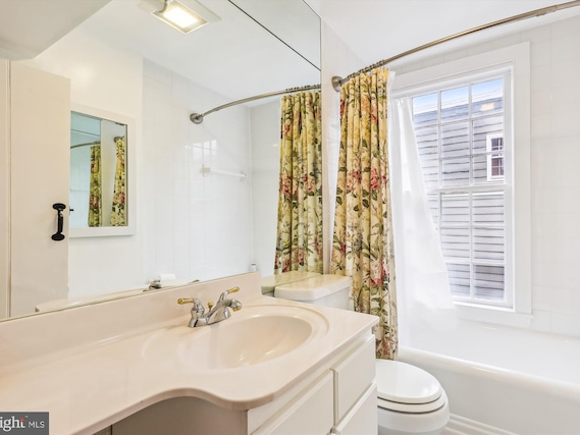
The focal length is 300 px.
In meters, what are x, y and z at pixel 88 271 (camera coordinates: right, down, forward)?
(-0.57, 0.15, 0.88)

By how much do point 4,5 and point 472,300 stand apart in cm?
273

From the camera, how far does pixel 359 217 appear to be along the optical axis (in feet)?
5.94

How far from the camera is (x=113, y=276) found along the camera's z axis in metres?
0.93

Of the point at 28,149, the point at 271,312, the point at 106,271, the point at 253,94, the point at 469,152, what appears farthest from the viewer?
the point at 469,152

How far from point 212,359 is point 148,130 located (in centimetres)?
76

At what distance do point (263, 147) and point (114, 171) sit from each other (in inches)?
28.6

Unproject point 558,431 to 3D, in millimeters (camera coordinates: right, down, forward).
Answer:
(1160, 925, 1248)

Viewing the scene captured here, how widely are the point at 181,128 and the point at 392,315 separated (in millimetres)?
1468

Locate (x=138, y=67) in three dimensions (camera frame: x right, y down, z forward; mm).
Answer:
(-494, -490, 1013)

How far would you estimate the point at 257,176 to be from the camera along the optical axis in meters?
1.47

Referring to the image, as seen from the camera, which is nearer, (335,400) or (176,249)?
(335,400)

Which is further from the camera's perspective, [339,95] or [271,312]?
[339,95]

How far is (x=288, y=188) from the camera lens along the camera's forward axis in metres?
1.64

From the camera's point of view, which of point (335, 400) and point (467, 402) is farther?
point (467, 402)

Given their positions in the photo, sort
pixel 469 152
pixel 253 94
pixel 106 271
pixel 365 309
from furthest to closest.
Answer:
pixel 469 152, pixel 365 309, pixel 253 94, pixel 106 271

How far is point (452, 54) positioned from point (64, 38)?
238 centimetres

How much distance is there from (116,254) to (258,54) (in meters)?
1.12

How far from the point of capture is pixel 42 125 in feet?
2.62

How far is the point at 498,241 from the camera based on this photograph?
81.8 inches

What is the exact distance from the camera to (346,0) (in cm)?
170

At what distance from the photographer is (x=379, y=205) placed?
5.67 ft

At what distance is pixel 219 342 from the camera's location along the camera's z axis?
0.95m
